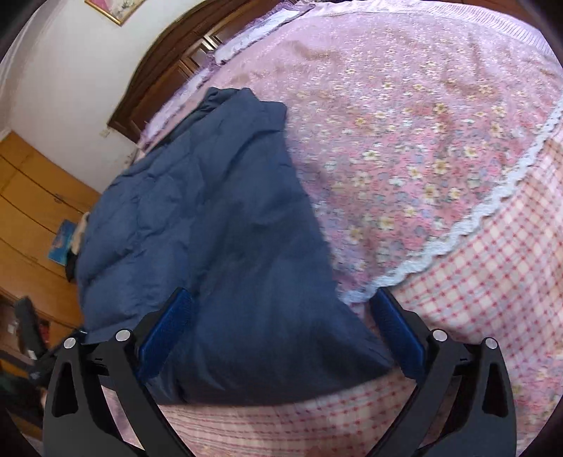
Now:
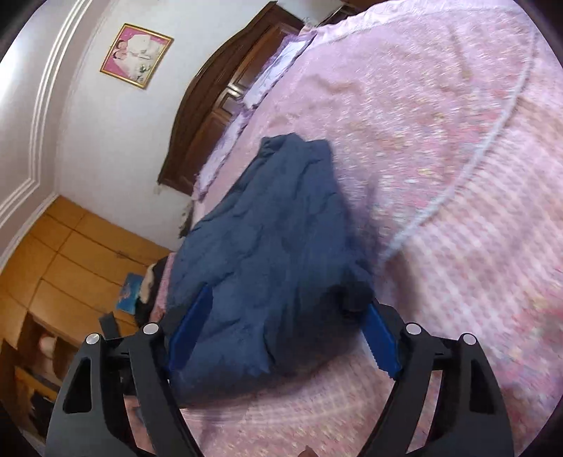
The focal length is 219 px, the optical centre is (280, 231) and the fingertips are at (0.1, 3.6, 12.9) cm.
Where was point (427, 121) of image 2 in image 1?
[421, 111]
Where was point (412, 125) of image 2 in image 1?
[400, 109]
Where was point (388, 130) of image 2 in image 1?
[366, 107]
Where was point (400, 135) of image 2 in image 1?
[382, 116]
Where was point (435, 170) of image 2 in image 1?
[424, 172]
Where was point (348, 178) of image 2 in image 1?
[297, 151]
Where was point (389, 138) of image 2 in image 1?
[365, 116]
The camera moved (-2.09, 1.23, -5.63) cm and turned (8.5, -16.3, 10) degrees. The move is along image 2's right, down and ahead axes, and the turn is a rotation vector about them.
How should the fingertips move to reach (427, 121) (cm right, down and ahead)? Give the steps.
In image 1: (421, 111)
Lens distortion: too large to triangulate
Depth ≈ 15.9 cm
Right of the camera ≈ 14.4 cm
Down from the camera ≈ -10.8 cm
From the fingertips = (right, down, depth) - fingertips = (14.4, -10.8, 15.9) - (0.1, 3.6, 12.9) = (14.3, -14.4, 3.0) cm
Between the fingers? no
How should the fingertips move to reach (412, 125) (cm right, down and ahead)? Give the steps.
In image 1: (400, 109)
Lens distortion: too large to triangulate
Depth ≈ 17.5 cm
Right of the camera ≈ 13.5 cm
Down from the camera ≈ -10.9 cm
From the fingertips = (right, down, depth) - fingertips = (13.5, -10.9, 17.5) - (0.1, 3.6, 12.9) = (13.4, -14.5, 4.6) cm
Between the fingers? no
